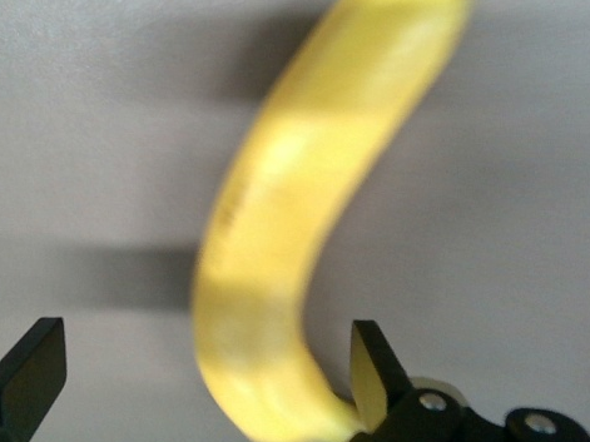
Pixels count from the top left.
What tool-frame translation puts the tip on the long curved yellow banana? 0.049 m to the right, 0.095 m up, 0.017 m back
